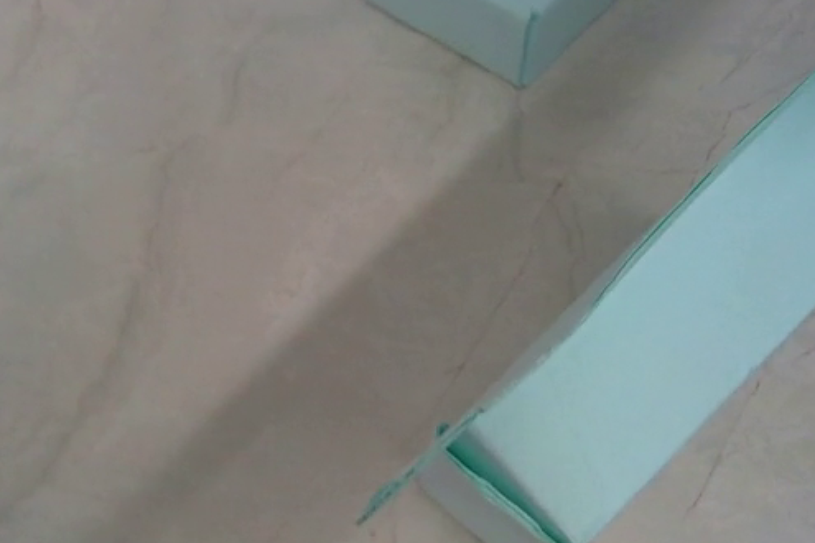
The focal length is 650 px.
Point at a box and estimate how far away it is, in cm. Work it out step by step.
Location: (661, 343)
Edges: (608, 273), (727, 395)
Apparent span = √((727 − 608)² + (395 − 273)²) = 170 px
Real span ≈ 4.0 cm
Depth = focal length × real span ÷ apparent span = 650 × 4.0 ÷ 170 = 15.3 cm
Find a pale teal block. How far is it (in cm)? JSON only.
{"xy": [511, 18], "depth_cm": 27.3}
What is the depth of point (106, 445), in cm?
28.1
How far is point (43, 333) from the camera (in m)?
0.304
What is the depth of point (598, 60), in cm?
30.4
